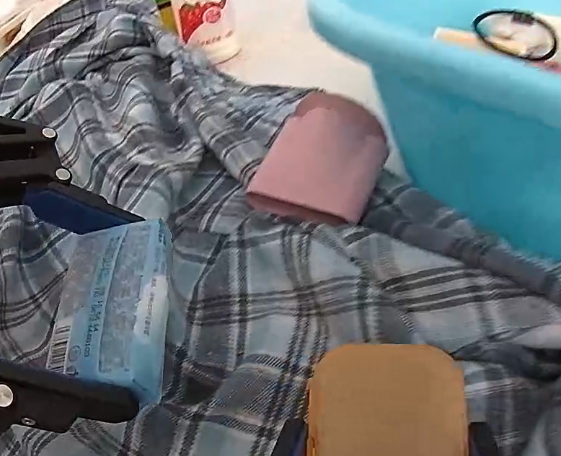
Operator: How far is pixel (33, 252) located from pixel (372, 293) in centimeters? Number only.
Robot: 24.8
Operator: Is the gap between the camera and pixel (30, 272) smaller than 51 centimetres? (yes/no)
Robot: yes
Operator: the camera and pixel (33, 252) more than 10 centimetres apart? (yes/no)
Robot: yes
